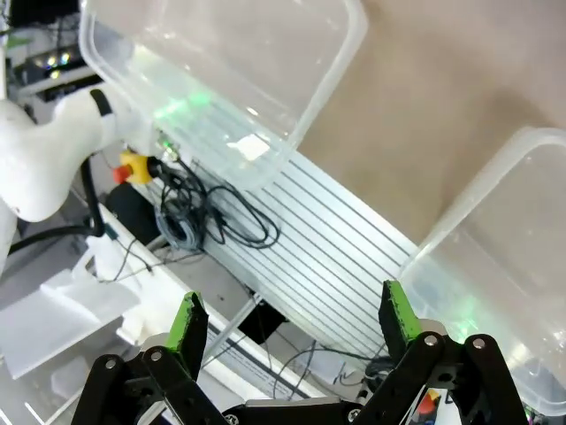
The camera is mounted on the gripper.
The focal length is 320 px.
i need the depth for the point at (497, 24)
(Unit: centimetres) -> 20.2cm.
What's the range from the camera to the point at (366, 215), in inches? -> 21.1in.
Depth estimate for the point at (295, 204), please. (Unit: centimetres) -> 60.0cm.
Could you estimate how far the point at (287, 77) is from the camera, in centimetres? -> 33.9cm.
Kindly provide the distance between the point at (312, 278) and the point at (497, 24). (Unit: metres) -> 0.566m.
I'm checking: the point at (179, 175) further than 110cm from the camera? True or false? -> False.
